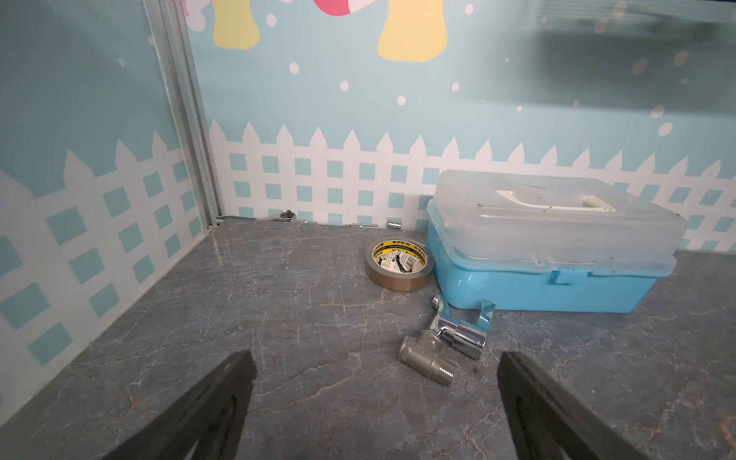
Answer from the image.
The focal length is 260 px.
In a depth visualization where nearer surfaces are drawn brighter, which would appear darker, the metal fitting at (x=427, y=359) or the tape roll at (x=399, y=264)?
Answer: the tape roll
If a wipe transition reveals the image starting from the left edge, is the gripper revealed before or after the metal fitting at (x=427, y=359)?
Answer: before
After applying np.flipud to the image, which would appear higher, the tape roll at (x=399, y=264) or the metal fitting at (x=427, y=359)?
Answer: the metal fitting
